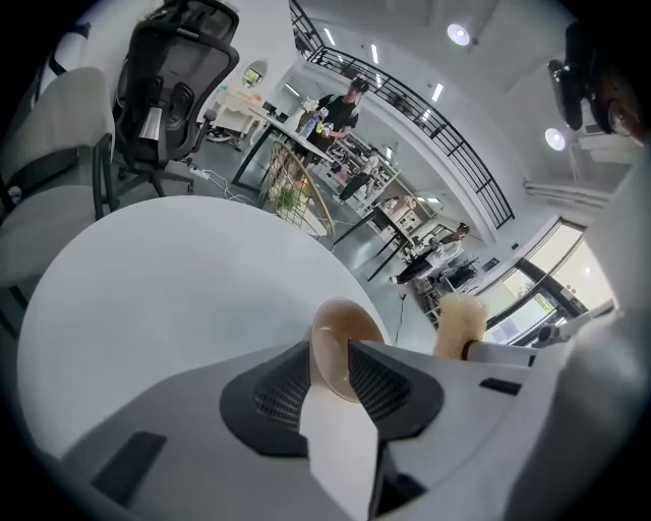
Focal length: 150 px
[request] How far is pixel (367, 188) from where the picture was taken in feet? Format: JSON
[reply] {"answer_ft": 12.7}
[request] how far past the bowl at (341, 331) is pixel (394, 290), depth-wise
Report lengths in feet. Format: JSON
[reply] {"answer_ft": 7.3}
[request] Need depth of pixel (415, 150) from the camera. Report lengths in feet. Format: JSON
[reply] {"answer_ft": 10.0}
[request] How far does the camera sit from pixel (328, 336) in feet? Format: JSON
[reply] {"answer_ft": 0.6}
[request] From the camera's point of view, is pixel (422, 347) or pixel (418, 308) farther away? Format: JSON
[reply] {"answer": "pixel (418, 308)"}
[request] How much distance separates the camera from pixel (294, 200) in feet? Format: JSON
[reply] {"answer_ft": 2.5}
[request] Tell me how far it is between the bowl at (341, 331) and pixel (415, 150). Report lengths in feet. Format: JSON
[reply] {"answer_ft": 15.2}
